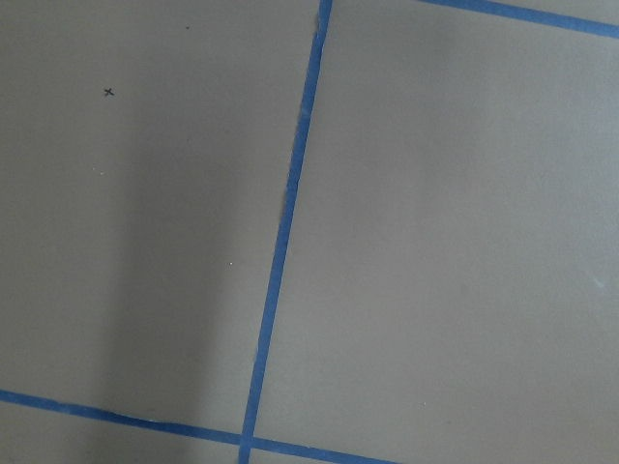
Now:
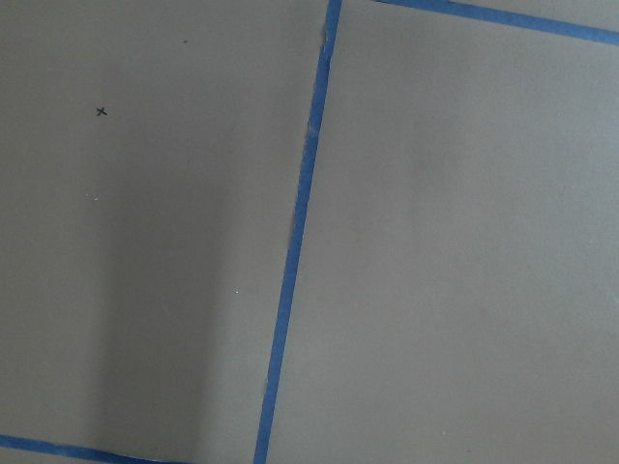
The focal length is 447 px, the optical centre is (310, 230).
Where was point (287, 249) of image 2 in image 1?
[279, 224]
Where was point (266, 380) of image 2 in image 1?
[257, 347]
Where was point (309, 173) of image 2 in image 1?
[300, 152]
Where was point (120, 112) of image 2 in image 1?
[126, 93]
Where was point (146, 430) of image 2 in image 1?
[144, 391]
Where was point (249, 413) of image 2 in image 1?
[240, 378]
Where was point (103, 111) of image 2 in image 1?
[110, 92]
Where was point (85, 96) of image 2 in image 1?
[94, 77]
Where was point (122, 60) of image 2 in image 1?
[129, 44]
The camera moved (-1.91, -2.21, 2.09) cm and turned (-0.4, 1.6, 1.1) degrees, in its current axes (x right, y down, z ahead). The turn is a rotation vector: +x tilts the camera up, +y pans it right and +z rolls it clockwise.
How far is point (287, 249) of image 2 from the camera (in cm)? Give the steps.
In image 1: (279, 224)
Lens distortion: small
Corrected for the turn = (279, 224) rotated by (0.4, -1.6, -1.1) degrees = (266, 222)
Disparity in y = 222 - 249 = -27 px
Pixels from centre = 222 - 230 = -8 px
Depth = (focal length · move down - pixels from centre · move ahead) / disparity = (447 · (-2.21) - (-8) · 2.09) / (-27) = (-987.87 - (-16.72)) / (-27) = -971.15 / (-27) = 36.0 cm
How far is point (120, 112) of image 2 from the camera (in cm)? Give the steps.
In image 1: (126, 93)
Lens distortion: small
Corrected for the turn = (126, 93) rotated by (0.4, -1.6, -1.1) degrees = (108, 92)
Disparity in y = 92 - 112 = -20 px
Pixels from centre = 92 - 230 = -138 px
Depth = (focal length · move down - pixels from centre · move ahead) / disparity = (447 · (-2.21) - (-138) · 2.09) / (-20) = (-987.87 - (-288.42)) / (-20) = -699.45 / (-20) = 35.0 cm
